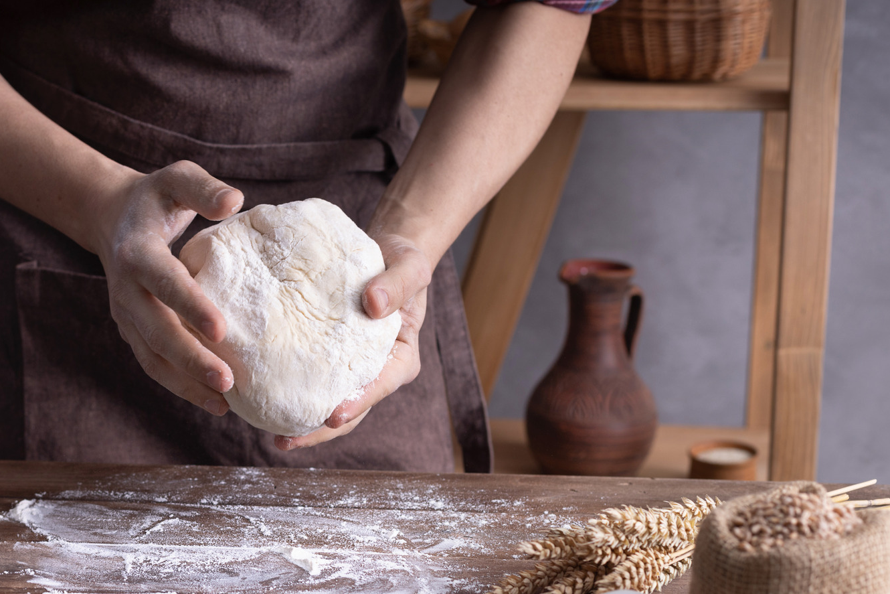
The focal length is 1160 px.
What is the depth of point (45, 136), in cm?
96.5
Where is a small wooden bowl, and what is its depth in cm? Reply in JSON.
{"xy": [723, 460], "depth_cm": 144.6}
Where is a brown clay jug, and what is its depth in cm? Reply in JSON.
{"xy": [595, 381], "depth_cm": 140.7}
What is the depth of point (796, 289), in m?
1.309
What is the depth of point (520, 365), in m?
1.837
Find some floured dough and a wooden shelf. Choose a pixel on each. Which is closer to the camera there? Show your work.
Floured dough: at (292, 310), depth: about 89.1 cm
Wooden shelf: at (653, 94), depth: about 131.6 cm
Compare the depths: 89.1 < 131.6
Closer to the camera: floured dough
